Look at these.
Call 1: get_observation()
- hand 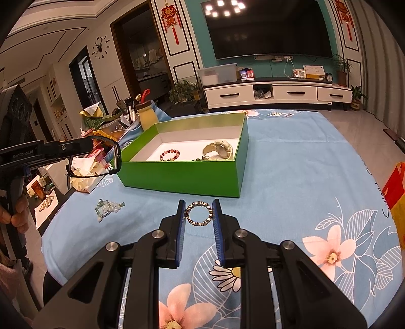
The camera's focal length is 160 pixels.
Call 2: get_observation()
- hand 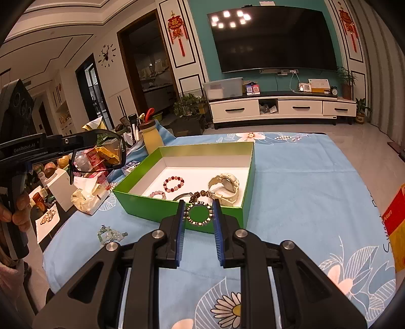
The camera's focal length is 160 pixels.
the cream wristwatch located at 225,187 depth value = 343 millimeters
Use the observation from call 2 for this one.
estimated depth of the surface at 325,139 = 409 millimeters
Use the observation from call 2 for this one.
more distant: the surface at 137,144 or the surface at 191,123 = the surface at 191,123
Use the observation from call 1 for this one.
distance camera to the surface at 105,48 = 1881 millimeters
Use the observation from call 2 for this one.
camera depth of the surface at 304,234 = 193 millimeters
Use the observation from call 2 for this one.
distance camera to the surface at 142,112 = 2666 millimeters
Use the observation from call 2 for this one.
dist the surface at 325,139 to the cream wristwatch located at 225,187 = 414 millimeters
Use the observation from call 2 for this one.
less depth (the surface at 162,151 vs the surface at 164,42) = the surface at 162,151
